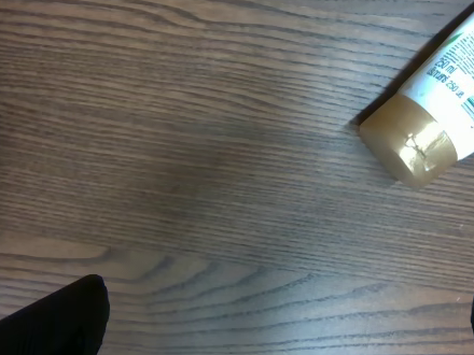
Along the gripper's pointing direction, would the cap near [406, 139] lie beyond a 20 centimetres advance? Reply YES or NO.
NO.
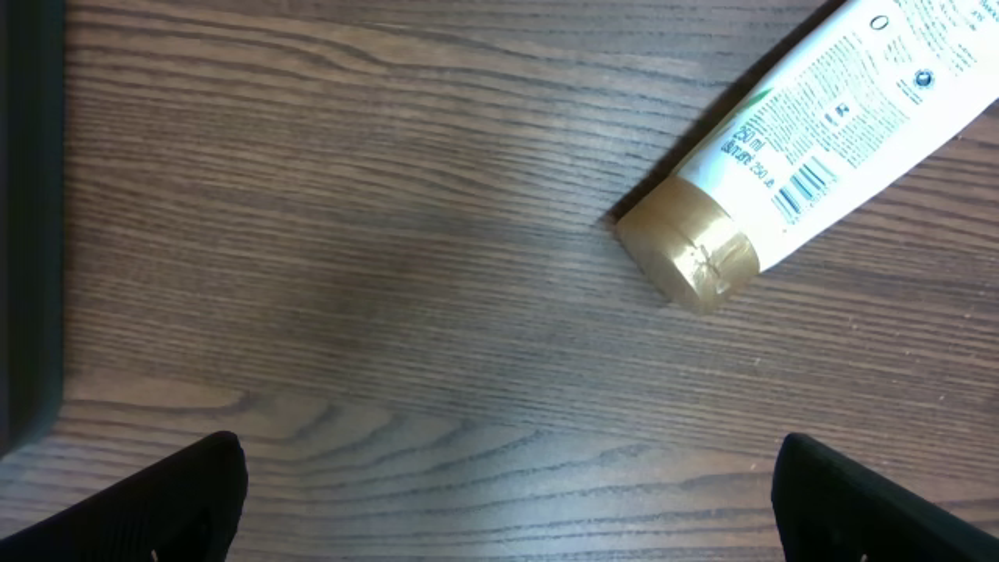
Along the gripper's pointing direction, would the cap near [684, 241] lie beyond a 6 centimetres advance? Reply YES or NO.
YES.
